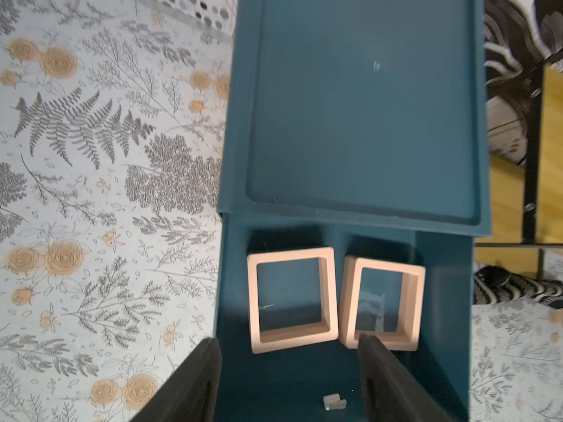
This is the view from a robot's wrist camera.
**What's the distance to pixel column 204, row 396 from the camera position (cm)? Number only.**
7.9

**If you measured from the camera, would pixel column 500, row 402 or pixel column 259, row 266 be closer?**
pixel column 259, row 266

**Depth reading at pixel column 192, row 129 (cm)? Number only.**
34.9

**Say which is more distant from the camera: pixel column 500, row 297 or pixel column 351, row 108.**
pixel column 500, row 297

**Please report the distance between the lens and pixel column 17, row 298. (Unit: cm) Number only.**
28.5

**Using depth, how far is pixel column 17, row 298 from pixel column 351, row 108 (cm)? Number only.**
41.6

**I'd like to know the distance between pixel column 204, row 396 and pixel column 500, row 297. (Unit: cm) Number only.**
57.5

